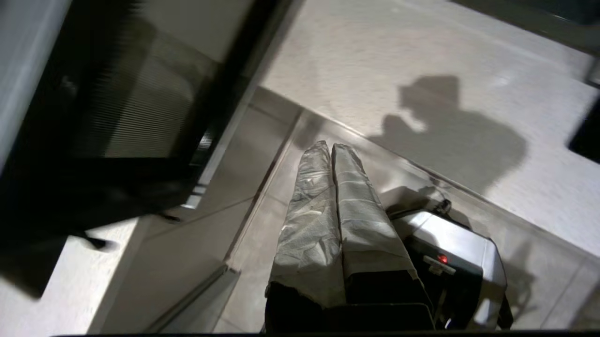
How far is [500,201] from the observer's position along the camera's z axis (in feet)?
1.250

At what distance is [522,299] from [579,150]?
3.336 feet

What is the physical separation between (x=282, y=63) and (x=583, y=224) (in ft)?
1.388

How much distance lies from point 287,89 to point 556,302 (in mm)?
1286

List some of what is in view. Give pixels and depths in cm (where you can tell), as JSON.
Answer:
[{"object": "open microwave door", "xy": [108, 135]}, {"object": "counter", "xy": [421, 60], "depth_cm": 38.6}]

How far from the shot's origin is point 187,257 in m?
0.820

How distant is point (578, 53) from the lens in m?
0.357

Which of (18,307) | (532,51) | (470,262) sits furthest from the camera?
(470,262)

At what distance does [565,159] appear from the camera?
0.367 metres

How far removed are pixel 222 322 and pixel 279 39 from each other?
4.262ft

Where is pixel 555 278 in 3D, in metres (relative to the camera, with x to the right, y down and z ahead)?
(0.906, 0.386, 1.072)

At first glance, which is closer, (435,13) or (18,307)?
(435,13)

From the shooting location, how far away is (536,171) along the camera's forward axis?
0.374m

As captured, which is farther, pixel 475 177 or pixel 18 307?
pixel 18 307

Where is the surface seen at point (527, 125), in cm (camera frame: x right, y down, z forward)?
(27.9, -5.4, 37.2)

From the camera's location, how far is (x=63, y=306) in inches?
20.46

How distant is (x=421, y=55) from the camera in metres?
0.385

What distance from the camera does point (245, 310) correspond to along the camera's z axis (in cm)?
130.8
